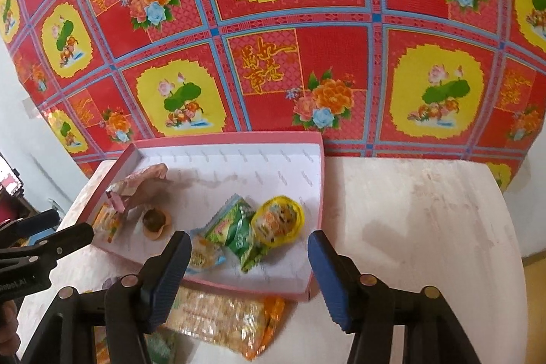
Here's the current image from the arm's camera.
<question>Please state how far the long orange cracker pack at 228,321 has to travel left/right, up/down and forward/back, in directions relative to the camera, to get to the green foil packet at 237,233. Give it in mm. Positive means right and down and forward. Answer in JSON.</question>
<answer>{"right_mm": 5, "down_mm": -58, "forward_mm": 42}</answer>
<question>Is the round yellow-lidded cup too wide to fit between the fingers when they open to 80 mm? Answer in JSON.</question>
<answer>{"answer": false}</answer>
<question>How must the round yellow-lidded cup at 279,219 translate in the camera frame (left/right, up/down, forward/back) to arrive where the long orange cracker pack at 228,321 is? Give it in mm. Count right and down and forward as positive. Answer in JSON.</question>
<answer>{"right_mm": -38, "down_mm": 71, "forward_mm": -31}</answer>
